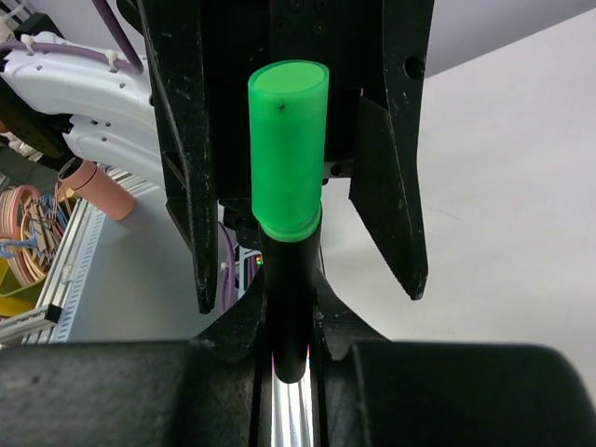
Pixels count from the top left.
Does the green cap at (x=287, y=154) sit beyond the 10 cm mark from the camera? nope
Does the surface at (x=160, y=59) sit beyond the 30 cm mark from the camera? nope
Does the surface at (x=101, y=184) sit beyond the 40 cm mark from the camera? yep
Does the dark pen at (x=287, y=312) sit beyond the 20 cm mark from the camera? nope
Does the surface at (x=209, y=148) sit beyond the 8.3 cm mark from the camera? yep
Does the surface at (x=451, y=276) sit beyond the 20 cm mark from the camera? yep
Let me know whether the surface at (x=168, y=112) is farther from the camera than 30 cm. nope
Can you tell how far the surface at (x=308, y=405) is from the camera (cm)? 39.2 cm
